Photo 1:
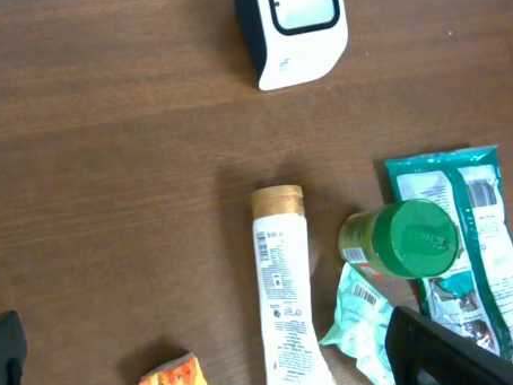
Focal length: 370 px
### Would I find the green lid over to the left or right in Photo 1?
Right.

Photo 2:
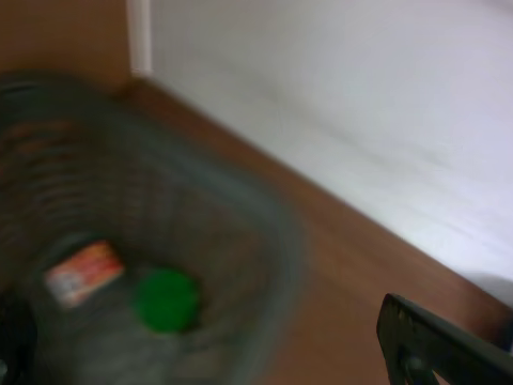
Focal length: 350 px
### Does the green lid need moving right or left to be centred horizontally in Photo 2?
Right.

